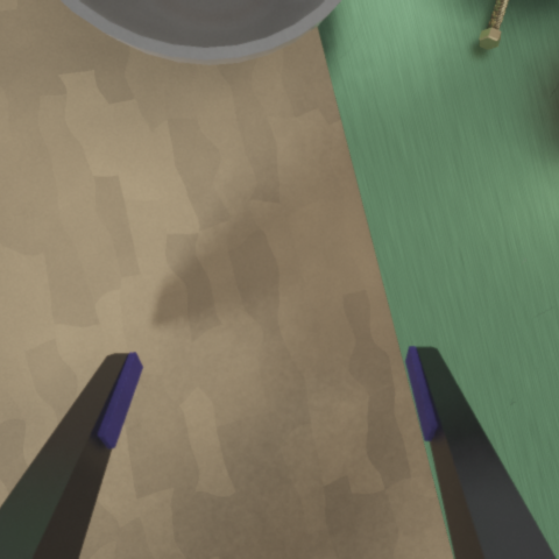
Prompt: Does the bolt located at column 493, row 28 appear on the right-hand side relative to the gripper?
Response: Yep

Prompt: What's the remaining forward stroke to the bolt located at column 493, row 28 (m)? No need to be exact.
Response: Approx. 0.08 m

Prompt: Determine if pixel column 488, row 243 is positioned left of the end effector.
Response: Nope

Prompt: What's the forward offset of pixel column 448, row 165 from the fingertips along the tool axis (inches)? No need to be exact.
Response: Approx. 2 in

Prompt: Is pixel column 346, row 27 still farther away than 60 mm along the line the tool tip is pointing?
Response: Yep

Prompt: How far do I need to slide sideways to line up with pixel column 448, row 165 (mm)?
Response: 60 mm to the right

